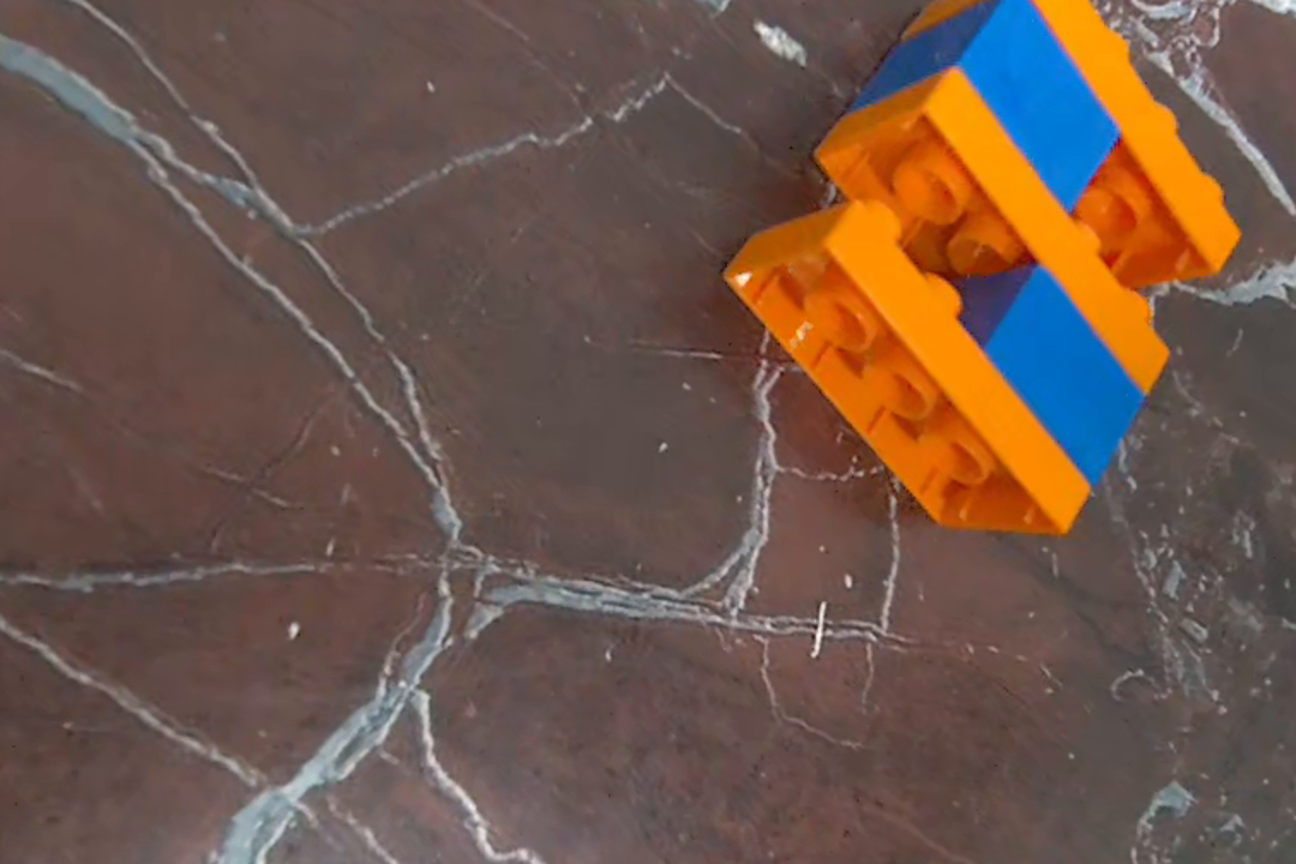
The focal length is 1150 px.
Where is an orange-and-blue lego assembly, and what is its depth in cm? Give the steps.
Location: (950, 299)
Opposite edges: (843, 118), (1164, 361)
Size in pixels = sqrt((1164 - 843)^2 + (361 - 118)^2) = 403 px
Real size: about 6.8 cm
Depth = focal length * real size / size in pixels = 1150 * 6.8 / 403 = 19.4 cm
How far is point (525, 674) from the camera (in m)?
0.18
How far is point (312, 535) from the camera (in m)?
0.17
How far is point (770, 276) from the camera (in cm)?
19.7
